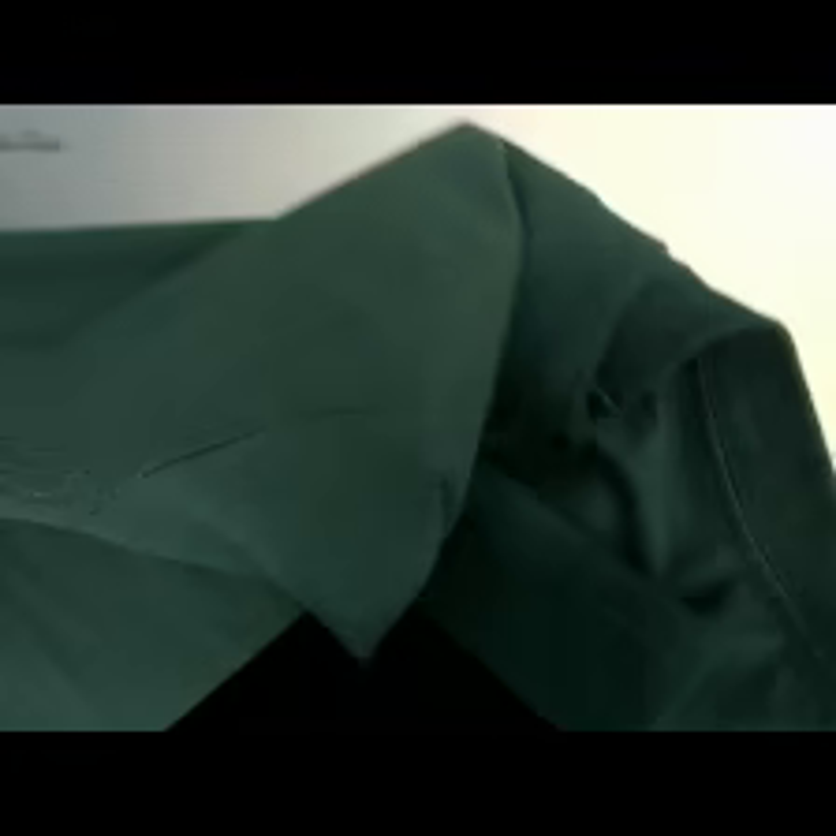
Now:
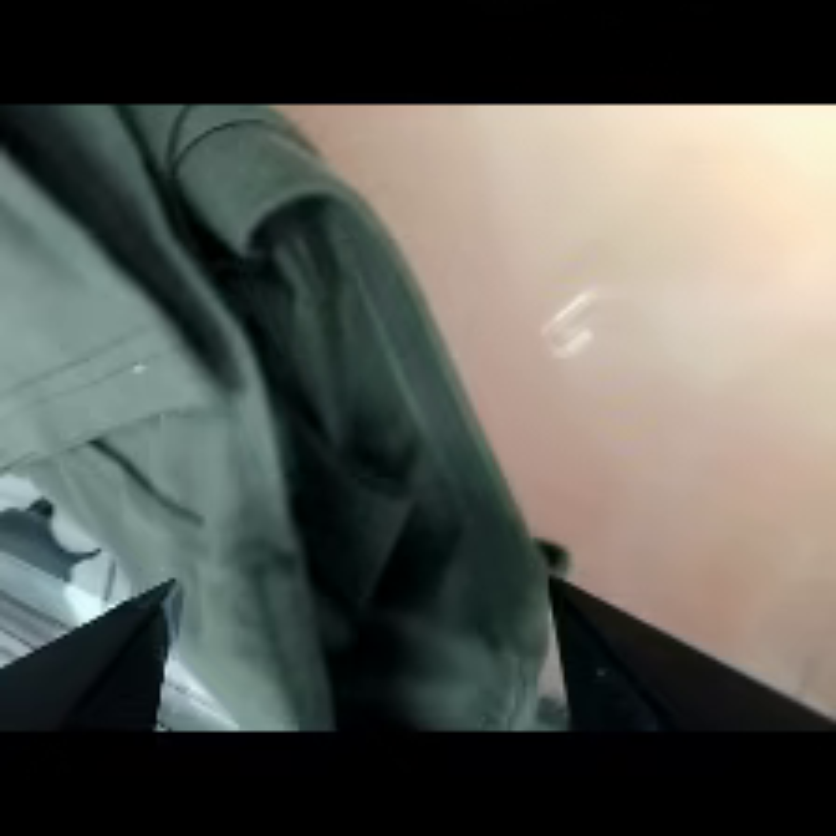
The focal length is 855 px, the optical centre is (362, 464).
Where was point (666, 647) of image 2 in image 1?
on the gripper
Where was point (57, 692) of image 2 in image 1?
on the gripper
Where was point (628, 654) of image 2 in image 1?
on the gripper
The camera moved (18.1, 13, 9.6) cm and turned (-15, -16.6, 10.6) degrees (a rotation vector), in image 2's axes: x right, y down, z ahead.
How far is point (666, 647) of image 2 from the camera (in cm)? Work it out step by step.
Match in image 1: it moves with the camera, so can't triangulate
Depth ~ 15.4 cm
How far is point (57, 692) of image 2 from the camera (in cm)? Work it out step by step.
Match in image 1: it moves with the camera, so can't triangulate
Depth ~ 13.9 cm
